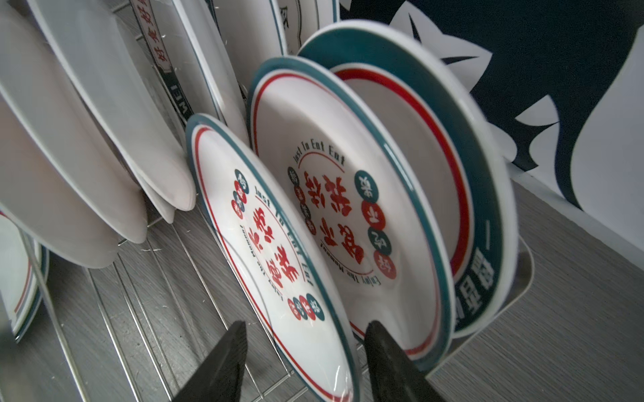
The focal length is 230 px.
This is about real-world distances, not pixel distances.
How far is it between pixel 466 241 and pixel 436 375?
216 millimetres

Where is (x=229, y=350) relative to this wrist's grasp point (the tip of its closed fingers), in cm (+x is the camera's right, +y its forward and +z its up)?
(-2.5, -2.0, 0.5)

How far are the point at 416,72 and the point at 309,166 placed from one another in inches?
2.90

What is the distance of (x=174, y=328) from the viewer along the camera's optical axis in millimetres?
244

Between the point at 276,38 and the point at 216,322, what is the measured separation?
255 millimetres

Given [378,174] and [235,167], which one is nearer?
[378,174]

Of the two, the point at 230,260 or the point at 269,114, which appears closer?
the point at 269,114

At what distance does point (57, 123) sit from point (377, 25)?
0.560 feet

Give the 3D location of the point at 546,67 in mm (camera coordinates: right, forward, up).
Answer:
(222, 210, 118)

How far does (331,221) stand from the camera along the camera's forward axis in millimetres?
148

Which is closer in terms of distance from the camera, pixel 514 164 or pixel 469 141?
pixel 469 141

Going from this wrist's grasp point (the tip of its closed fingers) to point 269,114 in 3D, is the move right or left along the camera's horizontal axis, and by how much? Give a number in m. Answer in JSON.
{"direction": "left", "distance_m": 0.024}

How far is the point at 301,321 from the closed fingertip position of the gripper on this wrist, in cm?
3.9

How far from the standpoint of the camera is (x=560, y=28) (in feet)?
0.616

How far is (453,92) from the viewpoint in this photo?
0.076 m

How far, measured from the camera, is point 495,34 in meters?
0.217

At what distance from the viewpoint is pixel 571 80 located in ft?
0.677

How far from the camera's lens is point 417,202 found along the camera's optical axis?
0.083 metres

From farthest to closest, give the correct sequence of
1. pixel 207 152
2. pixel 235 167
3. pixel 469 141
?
pixel 207 152, pixel 235 167, pixel 469 141

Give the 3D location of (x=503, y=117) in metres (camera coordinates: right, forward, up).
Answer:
(0.229, 0.265, 0.095)

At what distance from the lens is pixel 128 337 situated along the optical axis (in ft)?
0.797

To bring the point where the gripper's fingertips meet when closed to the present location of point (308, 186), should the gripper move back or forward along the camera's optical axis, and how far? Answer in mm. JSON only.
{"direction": "forward", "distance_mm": 59}

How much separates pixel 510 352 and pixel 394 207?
26.6 cm

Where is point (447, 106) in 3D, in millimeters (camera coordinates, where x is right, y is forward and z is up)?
(50, 80, 32)

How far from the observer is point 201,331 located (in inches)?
9.56

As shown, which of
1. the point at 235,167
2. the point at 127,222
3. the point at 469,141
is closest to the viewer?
the point at 469,141

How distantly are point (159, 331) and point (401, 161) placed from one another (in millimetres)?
291
